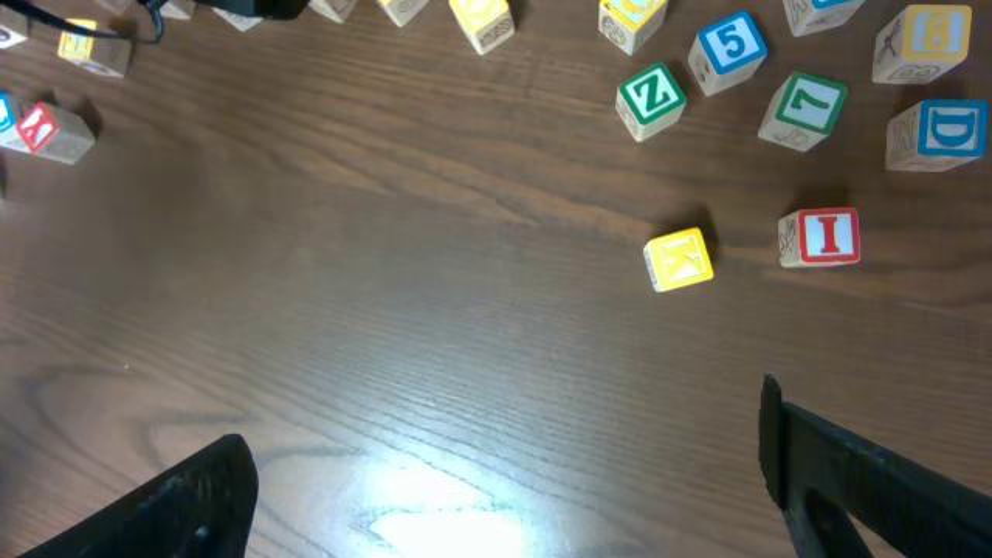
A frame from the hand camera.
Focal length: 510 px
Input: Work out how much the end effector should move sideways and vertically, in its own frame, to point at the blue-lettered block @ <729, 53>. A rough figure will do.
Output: Right 14 cm and up 7 cm
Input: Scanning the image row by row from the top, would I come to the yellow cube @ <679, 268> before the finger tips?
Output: Yes
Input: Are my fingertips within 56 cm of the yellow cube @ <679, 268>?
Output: Yes
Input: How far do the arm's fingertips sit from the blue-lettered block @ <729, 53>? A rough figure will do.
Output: Approximately 29 cm
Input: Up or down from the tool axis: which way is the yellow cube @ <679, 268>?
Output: Down
